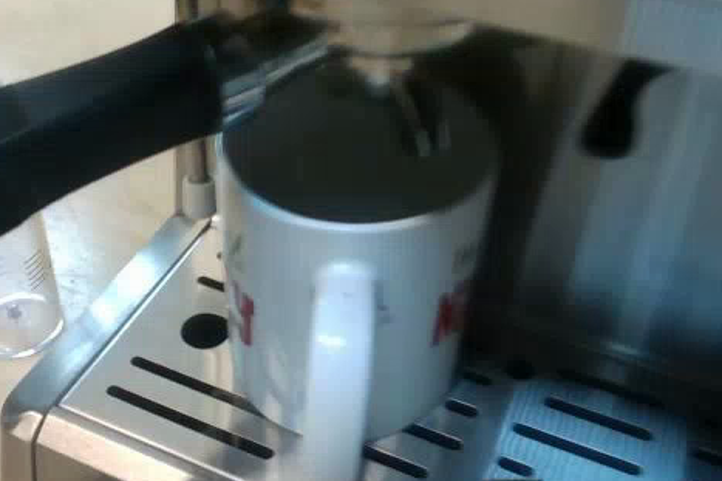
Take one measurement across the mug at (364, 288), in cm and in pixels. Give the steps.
Actual span ≈ 7.3 cm
Edges: (228, 288), (469, 288)
Span in the image = 469 - 228 = 241 px
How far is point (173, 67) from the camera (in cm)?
21.2
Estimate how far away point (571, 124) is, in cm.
28.3
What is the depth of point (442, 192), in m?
0.255
